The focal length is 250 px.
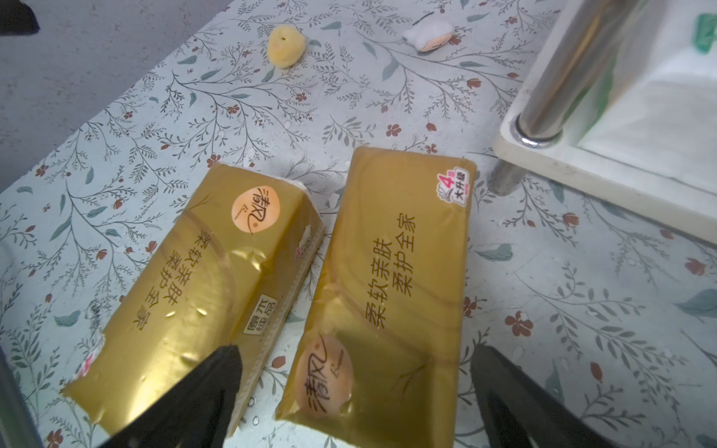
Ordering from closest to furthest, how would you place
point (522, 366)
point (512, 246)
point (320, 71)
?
point (522, 366)
point (512, 246)
point (320, 71)

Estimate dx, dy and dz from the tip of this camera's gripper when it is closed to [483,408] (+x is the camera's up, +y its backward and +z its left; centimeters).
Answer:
(-1.3, 0.5, -4.5)

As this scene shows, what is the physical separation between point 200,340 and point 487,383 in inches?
5.50

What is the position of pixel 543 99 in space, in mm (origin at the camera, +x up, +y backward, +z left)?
(64, -143, -108)

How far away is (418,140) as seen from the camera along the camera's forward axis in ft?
0.859

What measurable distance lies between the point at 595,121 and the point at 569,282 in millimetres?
111

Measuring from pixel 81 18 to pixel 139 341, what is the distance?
492 millimetres

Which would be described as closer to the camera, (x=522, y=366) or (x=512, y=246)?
(x=522, y=366)

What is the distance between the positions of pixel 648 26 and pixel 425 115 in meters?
0.165

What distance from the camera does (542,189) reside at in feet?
0.724

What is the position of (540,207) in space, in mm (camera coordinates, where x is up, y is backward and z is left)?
(10, -215, -159)

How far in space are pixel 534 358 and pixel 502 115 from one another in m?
0.210

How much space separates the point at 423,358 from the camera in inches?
4.66

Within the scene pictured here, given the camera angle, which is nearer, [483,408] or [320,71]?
[483,408]

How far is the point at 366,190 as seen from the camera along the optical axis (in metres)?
0.154

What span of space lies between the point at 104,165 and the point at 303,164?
0.878 ft

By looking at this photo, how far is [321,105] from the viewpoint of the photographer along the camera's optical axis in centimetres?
30.4

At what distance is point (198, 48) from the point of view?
39.5 cm

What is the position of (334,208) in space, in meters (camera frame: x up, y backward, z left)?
(0.011, -0.245, 0.021)

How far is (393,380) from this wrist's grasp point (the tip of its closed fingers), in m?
0.032

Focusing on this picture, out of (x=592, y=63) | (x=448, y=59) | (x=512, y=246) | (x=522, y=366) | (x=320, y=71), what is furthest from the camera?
(x=320, y=71)

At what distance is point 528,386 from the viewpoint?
0.235ft

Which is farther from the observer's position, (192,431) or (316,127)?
(316,127)

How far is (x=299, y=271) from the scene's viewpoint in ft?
0.651

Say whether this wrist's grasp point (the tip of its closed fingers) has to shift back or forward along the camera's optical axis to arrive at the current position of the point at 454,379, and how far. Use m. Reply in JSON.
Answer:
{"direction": "forward", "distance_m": 0.019}

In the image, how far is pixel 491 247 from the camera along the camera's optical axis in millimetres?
207

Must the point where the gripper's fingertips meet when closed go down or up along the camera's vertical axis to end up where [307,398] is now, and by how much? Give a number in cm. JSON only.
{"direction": "down", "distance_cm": 2.5}
